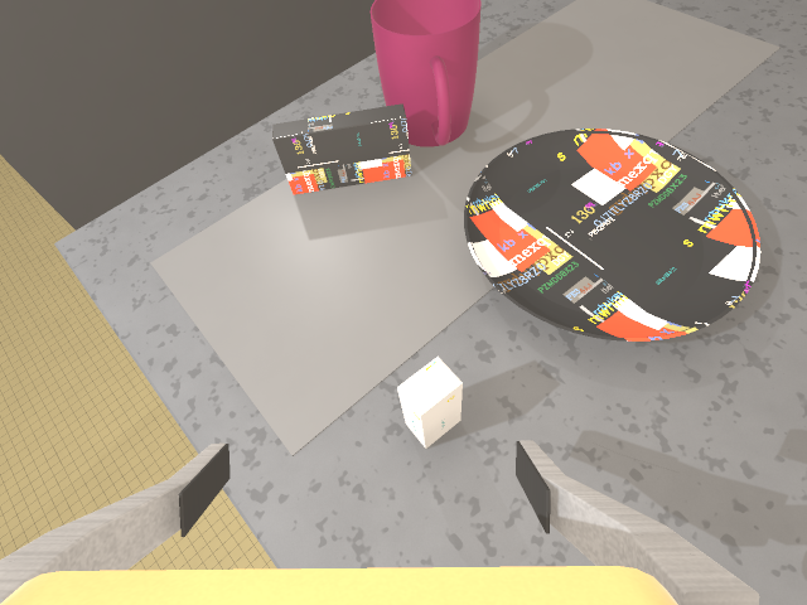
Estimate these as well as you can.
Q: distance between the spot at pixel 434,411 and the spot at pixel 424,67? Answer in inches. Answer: 10.5
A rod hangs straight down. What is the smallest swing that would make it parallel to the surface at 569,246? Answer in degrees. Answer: 90
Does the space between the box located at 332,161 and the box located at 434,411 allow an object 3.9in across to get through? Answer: Yes
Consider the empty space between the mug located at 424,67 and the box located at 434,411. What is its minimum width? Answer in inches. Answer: 7.9
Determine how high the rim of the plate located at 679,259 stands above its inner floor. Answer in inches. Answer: 0.7
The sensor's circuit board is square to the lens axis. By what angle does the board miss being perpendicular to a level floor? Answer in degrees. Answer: 57
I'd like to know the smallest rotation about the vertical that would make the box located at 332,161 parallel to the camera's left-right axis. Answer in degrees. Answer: 8
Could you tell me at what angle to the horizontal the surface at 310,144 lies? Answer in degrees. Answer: 90
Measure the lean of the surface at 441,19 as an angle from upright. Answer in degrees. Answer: 1
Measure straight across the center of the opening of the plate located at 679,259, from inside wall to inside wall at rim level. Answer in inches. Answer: 7.9
